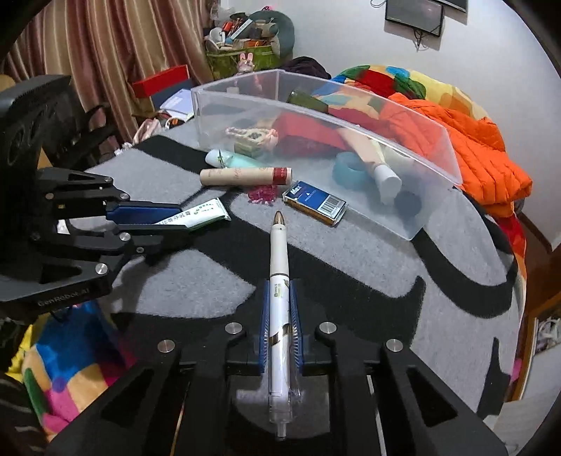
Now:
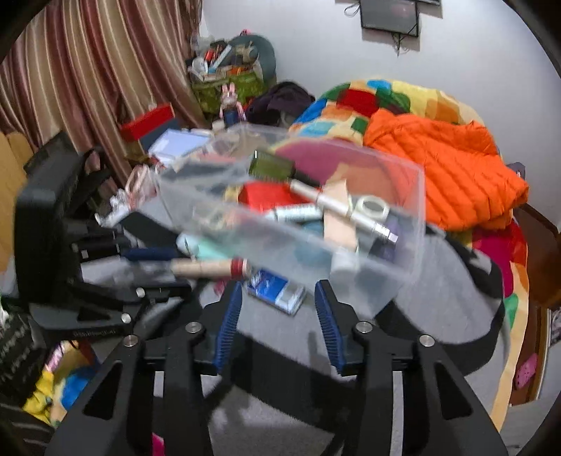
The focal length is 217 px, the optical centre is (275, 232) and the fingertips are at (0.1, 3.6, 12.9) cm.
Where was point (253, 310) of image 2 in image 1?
[291, 219]
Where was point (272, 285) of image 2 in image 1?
[313, 196]
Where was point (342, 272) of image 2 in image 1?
[387, 182]
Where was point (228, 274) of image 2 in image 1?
[269, 177]
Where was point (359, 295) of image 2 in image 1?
[396, 220]
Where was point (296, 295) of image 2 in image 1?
[337, 207]
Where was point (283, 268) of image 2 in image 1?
[322, 185]
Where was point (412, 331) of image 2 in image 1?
[443, 262]
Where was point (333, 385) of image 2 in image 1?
[383, 302]
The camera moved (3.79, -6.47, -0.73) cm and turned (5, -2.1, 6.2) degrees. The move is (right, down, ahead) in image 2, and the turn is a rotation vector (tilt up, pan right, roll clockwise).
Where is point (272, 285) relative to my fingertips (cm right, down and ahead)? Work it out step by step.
Match in image 1: (313, 196)
Lens distortion: small
Without the rotation = (313, 196) rotated by (-5, 2.1, -6.2) degrees = (318, 211)
Disparity in y = 211 - 285 = -74 px
Pixels from centre = 211 - 232 = -21 px
Depth = (focal length * move down - pixels from centre * move ahead) / disparity = (217 * (-6.47) - (-21) * (-0.73)) / (-74) = (-1403.99 - 15.33) / (-74) = -1419.32 / (-74) = 19.2 cm
Right of the camera = (x - centre x) * depth / focal length = (272 - 275) * 19.2 / 217 = -0.3 cm
Down from the camera = (y - centre y) * depth / focal length = (285 - 232) * 19.2 / 217 = 4.7 cm
Offset = (right, down, depth) - fingertips = (-0.3, 4.7, 19.2) - (0.1, 3.6, 12.9) = (-0.4, 1.1, 6.3) cm
Between the fingers? no
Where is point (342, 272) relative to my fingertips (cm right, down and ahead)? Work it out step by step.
Match in image 1: (387, 182)
Lens distortion: too large to triangulate
Depth: about 14.3 cm
Right of the camera: about 4.6 cm
Down from the camera: about 2.7 cm
Offset = (right, down, depth) - fingertips = (4.6, 2.7, 14.3) - (0.1, 3.6, 12.9) = (4.5, -0.9, 1.4) cm
Between the fingers? no
